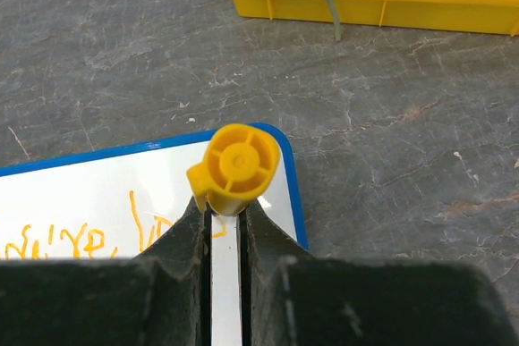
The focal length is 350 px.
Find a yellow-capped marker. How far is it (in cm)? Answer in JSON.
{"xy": [235, 171], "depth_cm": 7.3}
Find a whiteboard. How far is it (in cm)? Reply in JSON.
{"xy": [104, 204], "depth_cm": 23.2}
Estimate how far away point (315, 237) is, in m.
0.32
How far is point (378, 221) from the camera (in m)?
0.31
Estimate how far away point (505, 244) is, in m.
0.28
